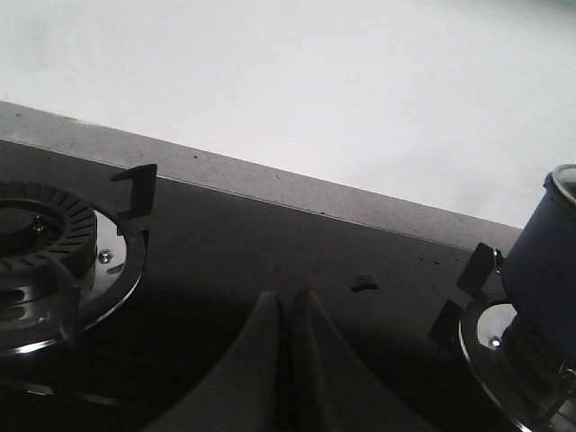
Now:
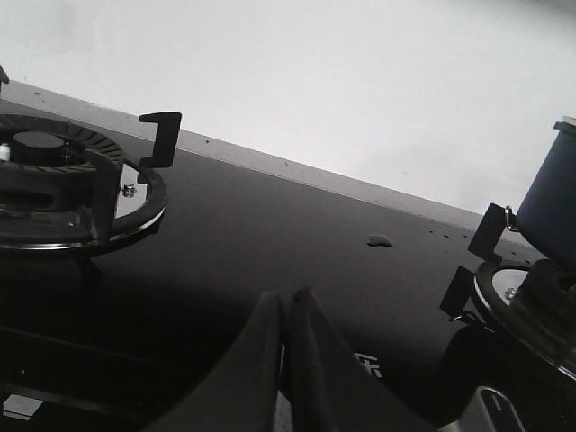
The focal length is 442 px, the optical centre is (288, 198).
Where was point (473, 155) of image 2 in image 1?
[473, 161]
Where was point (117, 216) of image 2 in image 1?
[89, 300]
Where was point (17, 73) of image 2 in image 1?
out of view
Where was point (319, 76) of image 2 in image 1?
[309, 86]
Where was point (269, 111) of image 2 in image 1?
[258, 122]
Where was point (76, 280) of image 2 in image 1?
[46, 390]
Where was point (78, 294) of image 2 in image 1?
[49, 410]
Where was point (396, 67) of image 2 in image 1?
[391, 74]
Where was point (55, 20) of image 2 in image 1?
[28, 36]
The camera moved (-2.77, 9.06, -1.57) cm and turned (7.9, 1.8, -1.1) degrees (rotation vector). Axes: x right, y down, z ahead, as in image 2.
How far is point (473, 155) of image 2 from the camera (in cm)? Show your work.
Match in image 1: (473, 161)
Lens distortion: small
Without the rotation = (473, 161) rotated by (-7.9, -1.8, 1.1) degrees = (457, 226)
Disparity in y = 226 - 155 = 71 px
Pixels from centre = 226 - 198 = 28 px
Depth = (focal length · move down - pixels from centre · move ahead) / disparity = (442 · 9.06 - 28 · (-1.57)) / 71 = (4004.52 - (-43.96)) / 71 = 4048.48 / 71 = 57.0 cm
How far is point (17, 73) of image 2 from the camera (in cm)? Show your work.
Match in image 1: out of view, so can't triangulate
Estimated depth ≈ 53.8 cm
